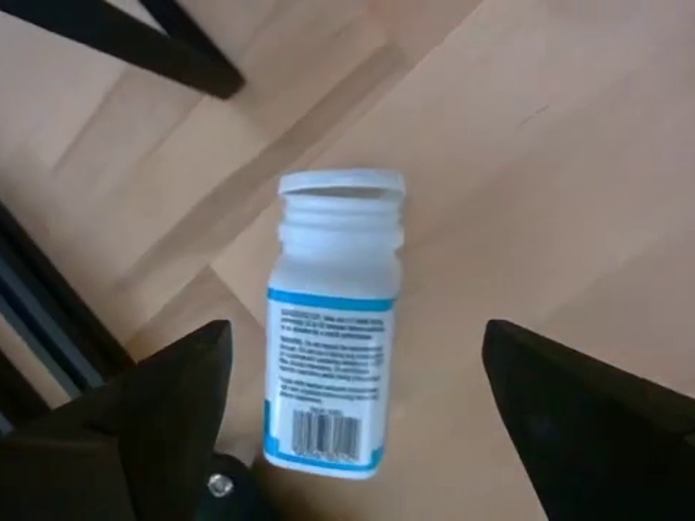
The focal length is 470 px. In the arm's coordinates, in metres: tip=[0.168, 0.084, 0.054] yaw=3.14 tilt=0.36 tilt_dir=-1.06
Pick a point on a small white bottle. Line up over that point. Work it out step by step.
Small white bottle: pixel (336, 277)
Going straight down, the gripper lands at: (354, 344)
Error right in the image ~ -0.004 m
Error up in the image ~ 0.016 m
Image right, in the arm's axes = (cos(yaw), sin(yaw)) = (cos(3.14), sin(3.14)) = (-1.000, 0.002)
Image up, in the arm's axes = (-sin(yaw), cos(yaw)) = (-0.002, -1.000)
Move = error right * image right + error up * image up = -0.004 * (-1.000, 0.002) + 0.016 * (-0.002, -1.000) = (0.004, -0.016) m
New position = tip + move = (0.168, 0.084) + (0.004, -0.016) = (0.172, 0.068) m
Length of the move = sqrt(0.004**2 + (-0.016)**2) = 0.016 m
Lined up before moving (within 0.02 m)? 0.016 < 0.02, so yes
